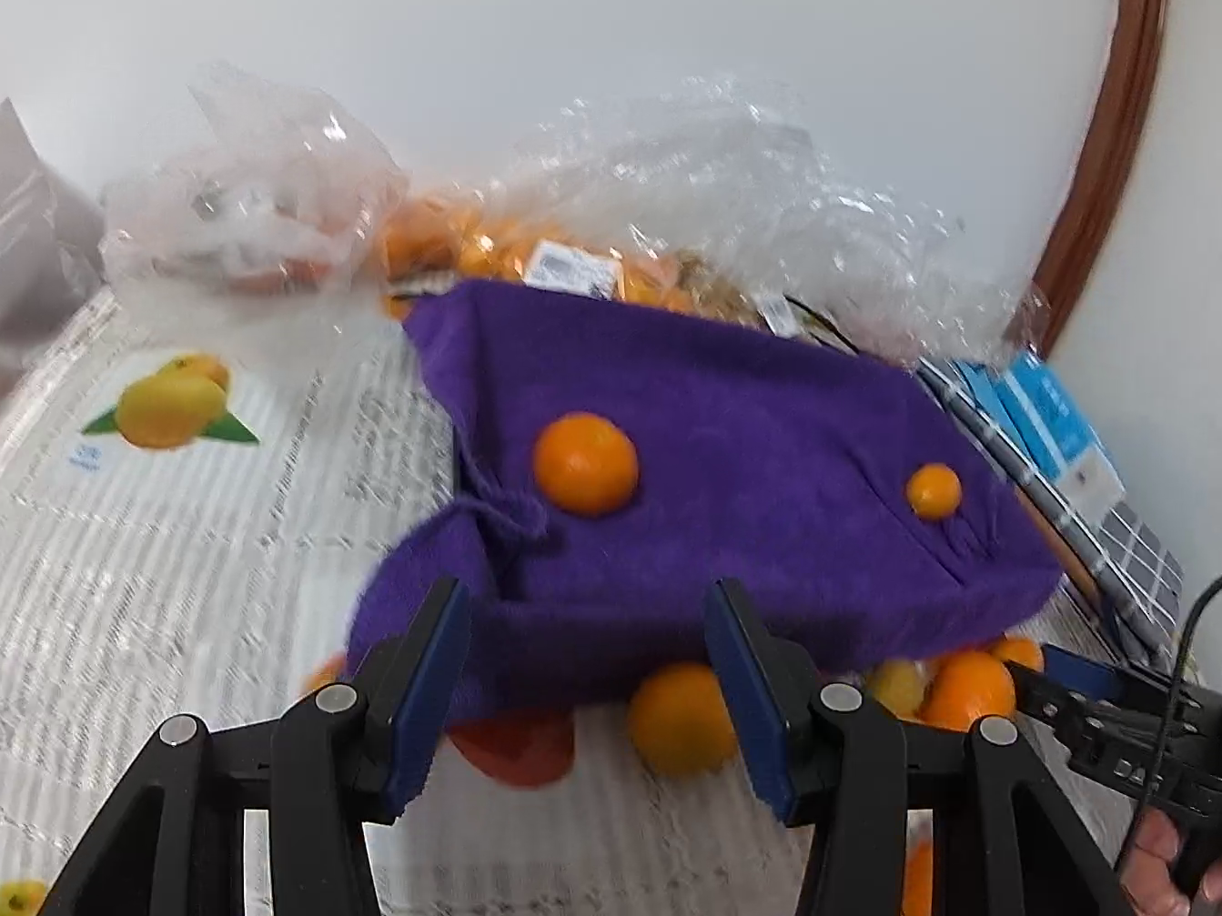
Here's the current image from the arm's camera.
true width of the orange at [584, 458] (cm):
4.0
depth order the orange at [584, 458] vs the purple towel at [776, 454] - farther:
purple towel
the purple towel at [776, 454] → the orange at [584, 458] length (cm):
13.5
